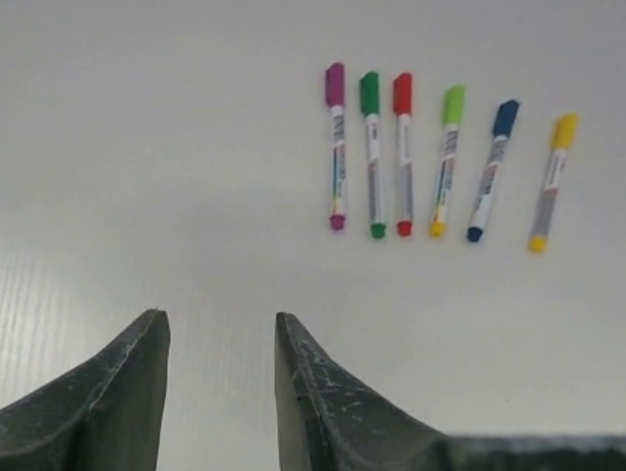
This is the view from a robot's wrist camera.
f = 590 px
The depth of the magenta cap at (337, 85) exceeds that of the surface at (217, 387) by 12.0 cm.
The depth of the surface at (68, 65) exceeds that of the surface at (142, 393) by 27.7 cm.
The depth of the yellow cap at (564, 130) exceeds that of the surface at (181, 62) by 8.3 cm.
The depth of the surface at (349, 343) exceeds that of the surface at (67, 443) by 29.9 cm.
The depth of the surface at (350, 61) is 47.8 cm.
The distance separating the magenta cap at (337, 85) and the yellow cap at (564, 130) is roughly 19.8 cm.
